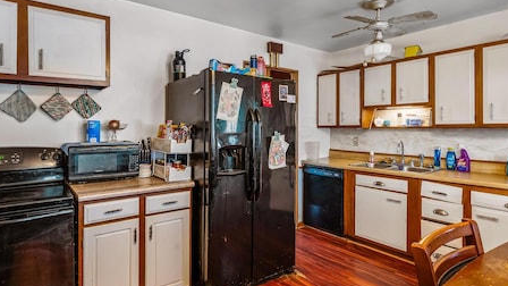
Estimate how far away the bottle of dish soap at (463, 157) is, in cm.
300.0
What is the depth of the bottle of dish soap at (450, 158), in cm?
310.2
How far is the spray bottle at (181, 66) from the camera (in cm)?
278.1
